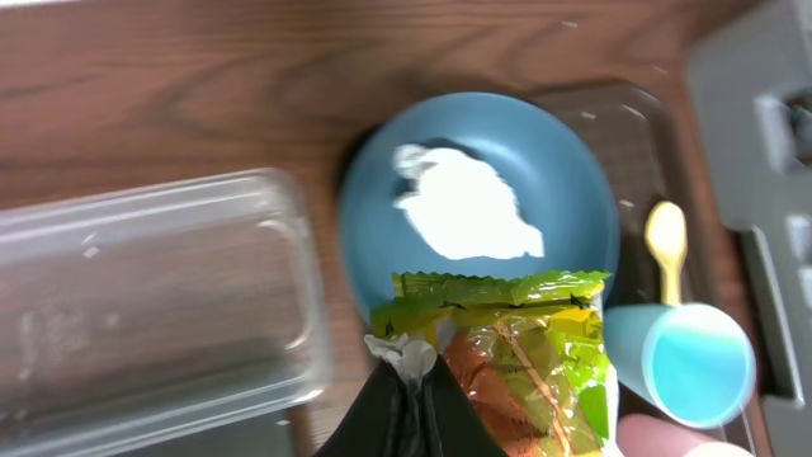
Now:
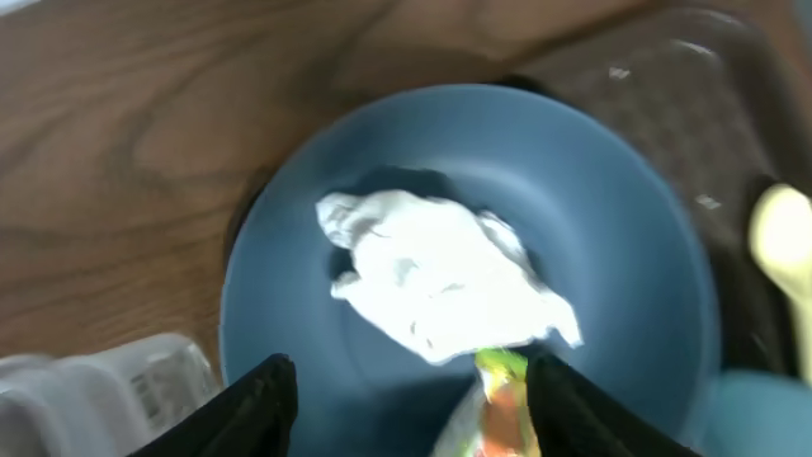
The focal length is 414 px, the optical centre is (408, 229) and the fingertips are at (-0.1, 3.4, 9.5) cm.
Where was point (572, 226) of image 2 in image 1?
[547, 193]
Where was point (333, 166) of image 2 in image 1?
[413, 129]
